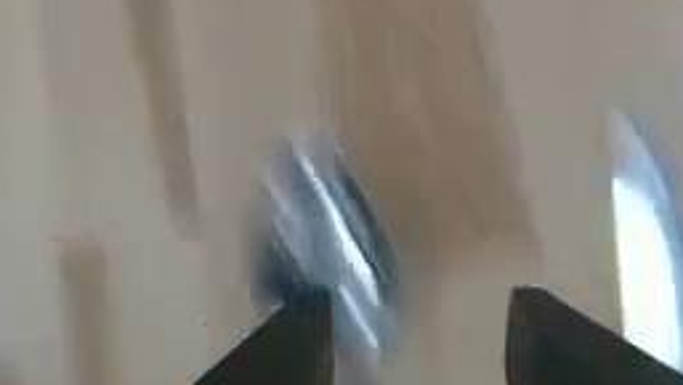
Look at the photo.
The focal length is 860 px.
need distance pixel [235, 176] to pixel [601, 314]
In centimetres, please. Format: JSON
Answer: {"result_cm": 10.3}
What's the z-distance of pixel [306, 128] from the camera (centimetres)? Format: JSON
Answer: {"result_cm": 23.9}
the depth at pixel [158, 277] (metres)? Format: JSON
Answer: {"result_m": 0.242}
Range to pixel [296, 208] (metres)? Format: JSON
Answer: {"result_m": 0.235}
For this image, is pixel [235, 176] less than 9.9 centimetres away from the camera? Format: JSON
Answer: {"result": false}
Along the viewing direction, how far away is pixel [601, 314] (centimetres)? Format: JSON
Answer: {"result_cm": 21.2}
